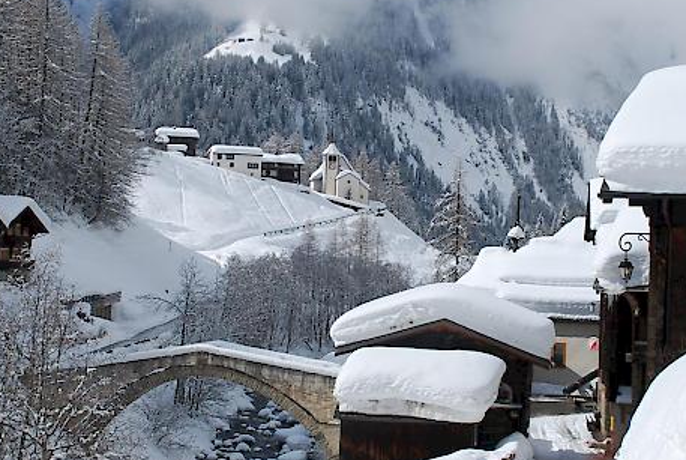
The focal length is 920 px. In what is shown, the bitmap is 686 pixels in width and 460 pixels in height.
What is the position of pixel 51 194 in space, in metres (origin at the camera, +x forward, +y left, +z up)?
(62.64, 19.72, 2.39)

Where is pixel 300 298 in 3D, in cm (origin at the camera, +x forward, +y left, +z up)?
(7267, 330, -536)

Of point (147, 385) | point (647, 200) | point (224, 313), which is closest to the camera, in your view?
point (647, 200)

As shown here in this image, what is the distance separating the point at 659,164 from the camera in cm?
1692

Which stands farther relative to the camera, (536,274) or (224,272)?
(224,272)

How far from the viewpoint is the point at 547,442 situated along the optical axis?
2859 cm

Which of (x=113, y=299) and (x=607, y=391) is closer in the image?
(x=607, y=391)

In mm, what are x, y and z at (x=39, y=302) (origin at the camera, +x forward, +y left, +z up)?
(31550, 10311, -2473)

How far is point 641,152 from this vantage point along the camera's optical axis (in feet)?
56.1

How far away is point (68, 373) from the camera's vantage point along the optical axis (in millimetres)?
30515

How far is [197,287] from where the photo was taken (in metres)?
61.3

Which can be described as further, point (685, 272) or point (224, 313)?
point (224, 313)

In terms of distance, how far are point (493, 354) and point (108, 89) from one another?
48660 mm

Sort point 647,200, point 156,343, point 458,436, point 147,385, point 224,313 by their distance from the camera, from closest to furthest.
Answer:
1. point 647,200
2. point 458,436
3. point 147,385
4. point 156,343
5. point 224,313

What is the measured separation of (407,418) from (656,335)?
7.05 m

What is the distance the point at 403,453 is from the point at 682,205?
9.61 m

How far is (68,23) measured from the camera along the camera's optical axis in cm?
6881

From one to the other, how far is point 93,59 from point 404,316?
4932cm

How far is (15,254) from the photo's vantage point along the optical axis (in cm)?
4710

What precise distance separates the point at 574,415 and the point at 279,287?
116ft

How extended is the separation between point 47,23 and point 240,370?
35833 millimetres

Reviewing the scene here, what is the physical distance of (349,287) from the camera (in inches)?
3037

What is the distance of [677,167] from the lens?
16809 millimetres
